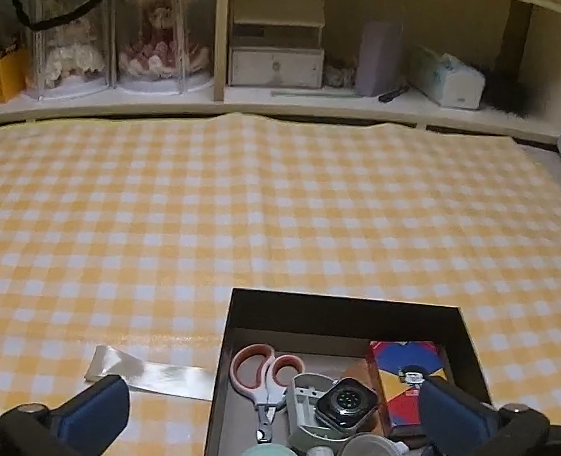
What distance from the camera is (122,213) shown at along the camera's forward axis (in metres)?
0.543

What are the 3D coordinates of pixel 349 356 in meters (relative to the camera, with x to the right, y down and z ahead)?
(0.062, 0.114, 0.412)

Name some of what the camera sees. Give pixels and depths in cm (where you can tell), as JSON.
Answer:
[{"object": "tissue box", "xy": [451, 83], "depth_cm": 83.6}, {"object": "yellow checked cloth", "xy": [250, 220], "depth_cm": 55.7}, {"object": "wooden shelf", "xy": [275, 105], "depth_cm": 78.3}, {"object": "small drawer box", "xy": [275, 64], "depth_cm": 83.6}, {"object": "clear wrapper", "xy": [148, 374]}]

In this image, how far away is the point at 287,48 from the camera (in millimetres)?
829

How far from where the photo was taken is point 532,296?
492mm

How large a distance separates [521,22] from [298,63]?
0.568 m

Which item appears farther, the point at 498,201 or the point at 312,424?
the point at 498,201

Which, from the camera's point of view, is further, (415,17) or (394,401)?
(415,17)

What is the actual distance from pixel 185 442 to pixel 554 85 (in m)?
0.972

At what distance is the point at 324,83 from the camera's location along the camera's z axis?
34.73 inches

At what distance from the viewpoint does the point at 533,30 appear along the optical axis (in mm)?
919

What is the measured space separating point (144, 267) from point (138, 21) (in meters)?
0.537

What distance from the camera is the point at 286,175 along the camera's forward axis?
0.644 m

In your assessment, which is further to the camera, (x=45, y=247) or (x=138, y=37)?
(x=138, y=37)

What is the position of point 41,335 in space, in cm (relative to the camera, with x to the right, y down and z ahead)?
(-21.8, 9.4, 38.5)

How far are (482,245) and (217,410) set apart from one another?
0.403 m

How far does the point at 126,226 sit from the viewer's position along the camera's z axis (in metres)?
0.525

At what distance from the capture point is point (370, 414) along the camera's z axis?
1.082 ft
